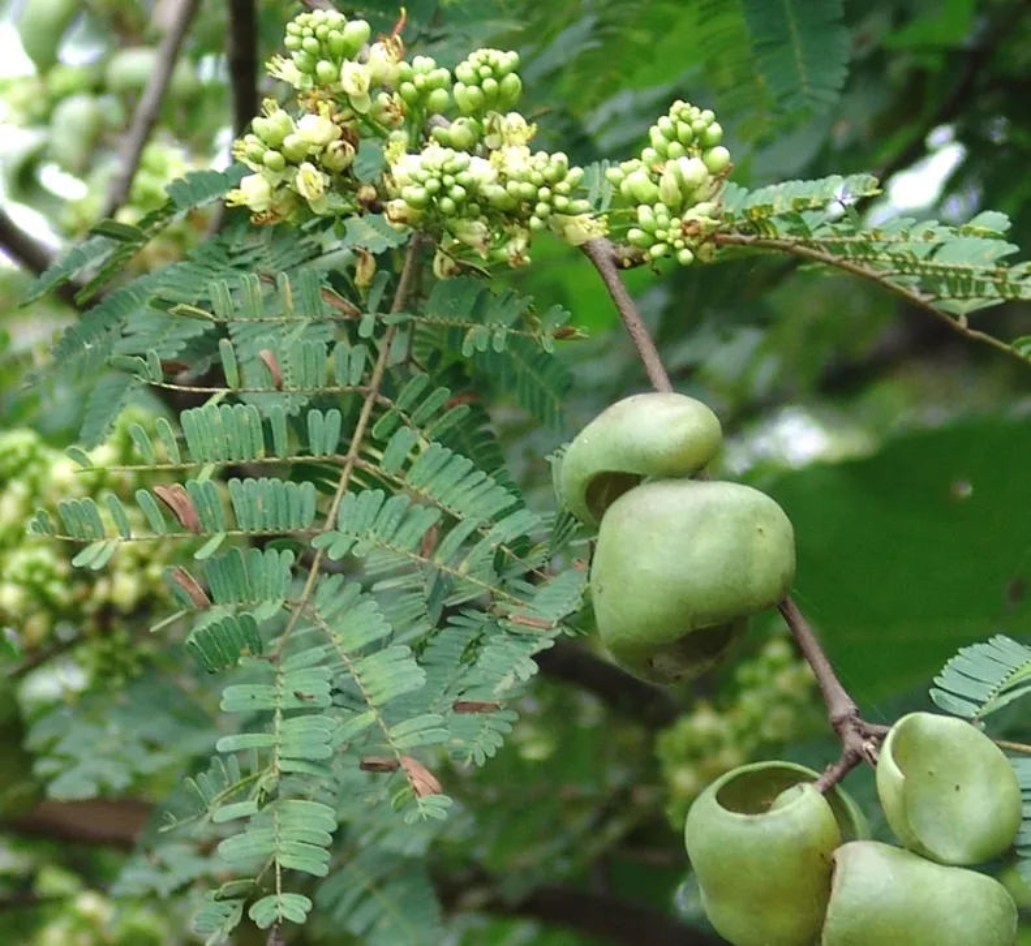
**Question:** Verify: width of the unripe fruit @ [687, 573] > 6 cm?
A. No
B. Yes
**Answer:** A

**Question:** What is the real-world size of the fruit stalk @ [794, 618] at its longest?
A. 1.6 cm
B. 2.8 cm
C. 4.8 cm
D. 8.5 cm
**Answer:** D

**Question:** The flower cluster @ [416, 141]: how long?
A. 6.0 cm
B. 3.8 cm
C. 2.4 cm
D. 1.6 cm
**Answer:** A

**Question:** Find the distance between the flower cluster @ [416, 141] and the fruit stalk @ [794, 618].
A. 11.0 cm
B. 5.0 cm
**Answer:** A

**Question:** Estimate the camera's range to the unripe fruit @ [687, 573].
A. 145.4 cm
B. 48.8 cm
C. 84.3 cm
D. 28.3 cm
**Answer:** D

